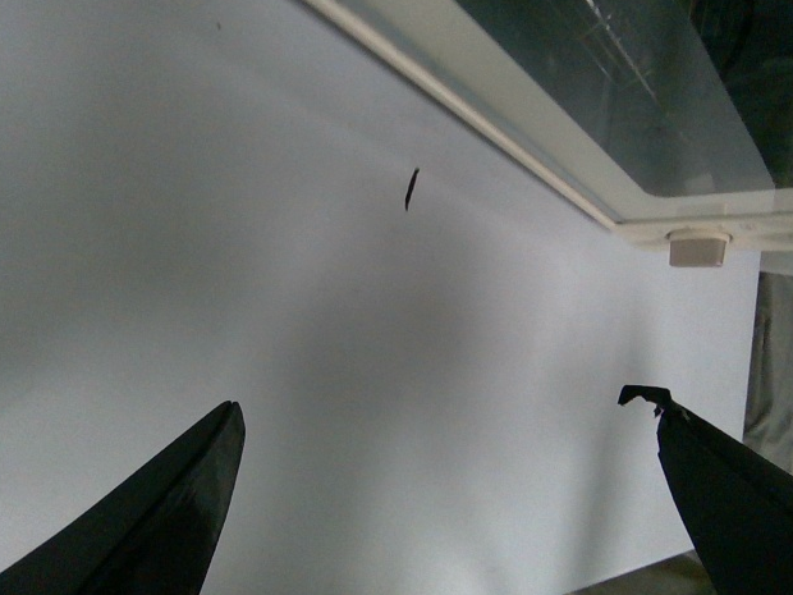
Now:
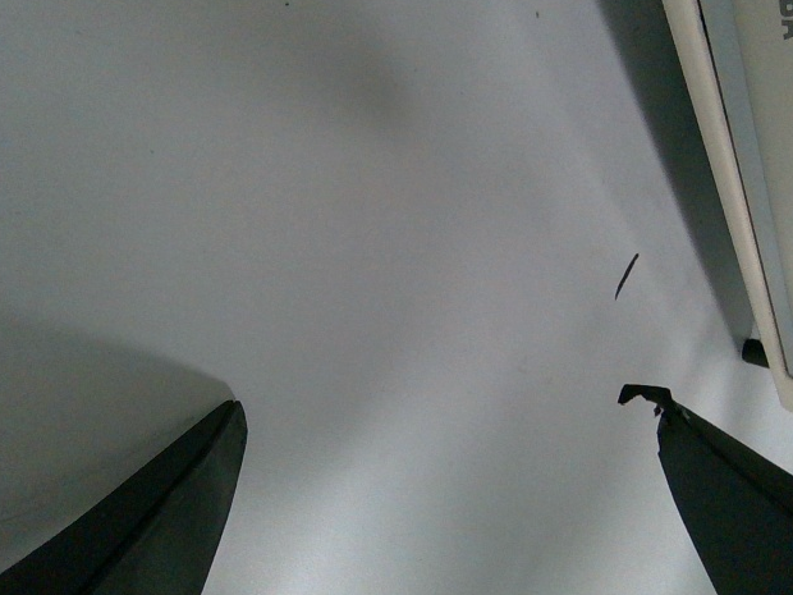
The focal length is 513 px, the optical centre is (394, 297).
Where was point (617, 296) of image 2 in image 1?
[407, 207]
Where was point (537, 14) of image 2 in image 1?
[222, 26]
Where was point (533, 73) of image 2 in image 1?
[236, 71]
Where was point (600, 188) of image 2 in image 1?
[348, 132]
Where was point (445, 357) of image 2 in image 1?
[236, 300]
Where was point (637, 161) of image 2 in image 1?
[384, 97]
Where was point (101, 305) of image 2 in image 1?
out of view
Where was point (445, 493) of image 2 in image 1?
[280, 394]
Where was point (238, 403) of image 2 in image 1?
on the gripper
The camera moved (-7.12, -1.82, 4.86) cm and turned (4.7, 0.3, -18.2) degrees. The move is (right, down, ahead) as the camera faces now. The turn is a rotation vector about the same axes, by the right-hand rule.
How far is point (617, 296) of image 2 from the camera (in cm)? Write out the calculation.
Match in image 1: (407, 207)
Lens distortion: small
With the camera's turn undone = (407, 207) rotated by (-4.7, -0.3, 18.2) degrees = (425, 257)
Parallax in x = 425 - 617 = -192 px
Pixels from centre = 425 - 394 = 31 px
Depth = (focal length × move right - pixels from centre × move ahead) / parallax = (513 × (-7.12) - 31 × 4.86) / (-192) = (-3652.56 - 150.66) / (-192) = -3803.22 / (-192) = 19.8 cm
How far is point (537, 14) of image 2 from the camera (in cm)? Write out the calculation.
Match in image 1: (222, 26)
Lens distortion: small
With the camera's turn undone = (222, 26) rotated by (-4.7, -0.3, 18.2) degrees = (309, 39)
Parallax in x = 309 - 537 = -228 px
Pixels from centre = 309 - 394 = -85 px
Depth = (focal length × move right - pixels from centre × move ahead) / parallax = (513 × (-7.12) - (-85) × 4.86) / (-228) = (-3652.56 - (-413.1)) / (-228) = -3239.46 / (-228) = 14.2 cm
